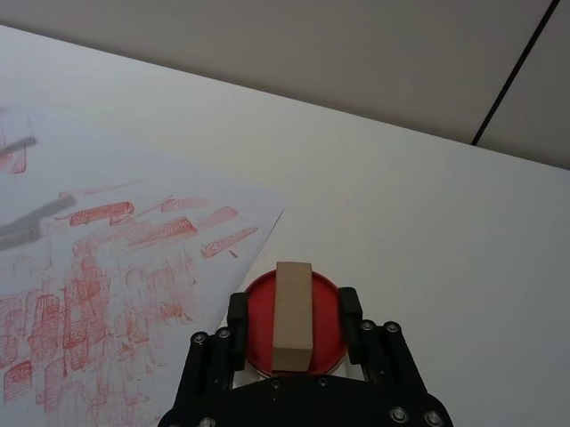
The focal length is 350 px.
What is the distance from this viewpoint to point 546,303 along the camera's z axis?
21.7 cm

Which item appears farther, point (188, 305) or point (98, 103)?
point (98, 103)

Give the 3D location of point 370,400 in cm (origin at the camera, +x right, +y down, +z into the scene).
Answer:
(2.6, 5.6, 10.4)

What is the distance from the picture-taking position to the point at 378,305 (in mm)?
215

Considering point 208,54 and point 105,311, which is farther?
point 208,54

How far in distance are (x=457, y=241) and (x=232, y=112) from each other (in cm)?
22.8

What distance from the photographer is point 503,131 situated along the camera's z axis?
301 millimetres

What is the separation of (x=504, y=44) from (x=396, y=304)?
0.686ft

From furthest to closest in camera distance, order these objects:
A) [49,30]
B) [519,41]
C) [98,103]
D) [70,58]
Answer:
[49,30]
[70,58]
[98,103]
[519,41]

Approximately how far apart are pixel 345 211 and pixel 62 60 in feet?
1.190

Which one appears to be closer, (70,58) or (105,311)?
(105,311)

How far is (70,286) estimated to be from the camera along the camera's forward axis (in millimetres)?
221

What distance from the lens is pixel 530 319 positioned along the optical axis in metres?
0.211

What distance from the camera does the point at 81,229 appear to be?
24.9 centimetres

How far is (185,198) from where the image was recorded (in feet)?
0.877

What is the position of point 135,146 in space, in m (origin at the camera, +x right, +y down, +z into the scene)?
(-0.130, -0.059, 0.305)

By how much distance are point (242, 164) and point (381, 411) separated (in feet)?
0.736

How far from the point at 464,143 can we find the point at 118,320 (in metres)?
0.315

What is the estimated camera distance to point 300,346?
0.148m

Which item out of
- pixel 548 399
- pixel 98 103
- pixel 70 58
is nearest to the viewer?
pixel 548 399

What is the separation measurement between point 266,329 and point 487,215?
190 mm

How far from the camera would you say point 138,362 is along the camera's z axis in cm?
19.0

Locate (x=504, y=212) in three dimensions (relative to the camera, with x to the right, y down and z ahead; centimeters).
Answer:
(16.5, -0.1, 26.1)
